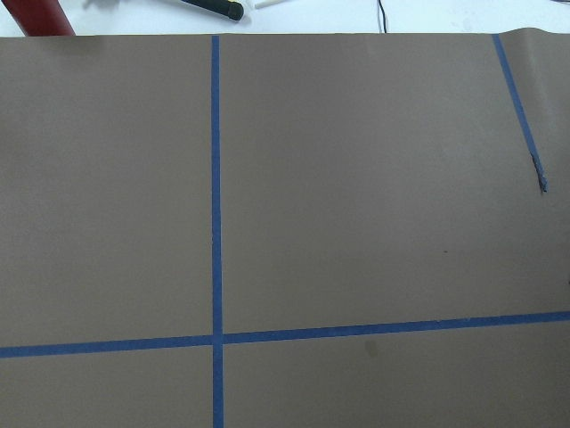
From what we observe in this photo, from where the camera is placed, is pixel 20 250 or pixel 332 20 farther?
pixel 332 20

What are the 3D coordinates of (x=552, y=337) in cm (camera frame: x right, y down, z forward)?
(28.9, 13.1, 44.5)

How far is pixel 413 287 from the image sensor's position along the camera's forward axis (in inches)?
17.96

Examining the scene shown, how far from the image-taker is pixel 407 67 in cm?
56.2

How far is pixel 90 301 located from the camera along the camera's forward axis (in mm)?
430

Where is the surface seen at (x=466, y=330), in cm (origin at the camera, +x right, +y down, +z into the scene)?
(19.3, 12.2, 44.3)

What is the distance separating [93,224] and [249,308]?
197 millimetres

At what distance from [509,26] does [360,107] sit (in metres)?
0.396

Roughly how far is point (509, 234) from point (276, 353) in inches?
11.93

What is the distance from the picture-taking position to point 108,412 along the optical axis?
1.297 ft

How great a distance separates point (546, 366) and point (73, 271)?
0.510m

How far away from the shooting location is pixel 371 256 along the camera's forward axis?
46.6 cm

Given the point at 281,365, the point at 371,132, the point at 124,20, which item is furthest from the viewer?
the point at 124,20

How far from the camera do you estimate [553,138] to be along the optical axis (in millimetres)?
536

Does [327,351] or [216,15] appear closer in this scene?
[327,351]

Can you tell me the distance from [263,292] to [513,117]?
1.313 ft

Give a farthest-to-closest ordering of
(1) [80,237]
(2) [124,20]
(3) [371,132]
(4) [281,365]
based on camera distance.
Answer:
(2) [124,20] → (3) [371,132] → (1) [80,237] → (4) [281,365]

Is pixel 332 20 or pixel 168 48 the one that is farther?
pixel 332 20

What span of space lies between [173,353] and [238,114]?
290 mm

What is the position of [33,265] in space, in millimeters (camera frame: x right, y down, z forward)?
(-268, 52, 440)

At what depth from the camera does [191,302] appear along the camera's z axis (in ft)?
1.431

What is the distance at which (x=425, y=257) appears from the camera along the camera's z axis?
46.9 cm

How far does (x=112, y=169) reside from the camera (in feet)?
1.587
